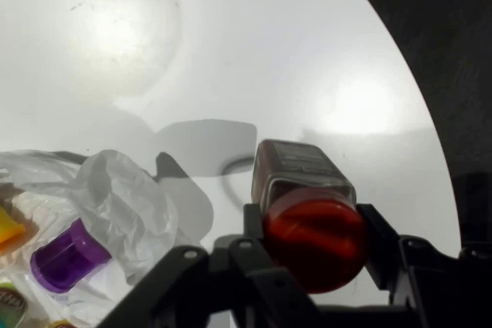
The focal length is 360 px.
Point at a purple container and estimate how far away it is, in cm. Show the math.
Pixel: (65, 260)
Endpoints: (52, 240), (81, 278)
Size in pixels = sqrt((81 - 52)**2 + (278 - 240)**2) = 48 px
Real size ~ 4.1 cm
Depth = focal length * real size / size in pixels = 360 * 4.1 / 48 = 30.7 cm
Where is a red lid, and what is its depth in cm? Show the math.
Pixel: (315, 229)
Endpoints: (279, 198), (355, 275)
Size in pixels = sqrt((355 - 279)**2 + (275 - 198)**2) = 108 px
Real size ~ 4.3 cm
Depth = focal length * real size / size in pixels = 360 * 4.3 / 108 = 14.3 cm
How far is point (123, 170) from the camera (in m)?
0.252
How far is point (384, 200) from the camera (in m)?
0.346
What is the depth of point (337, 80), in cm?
31.6
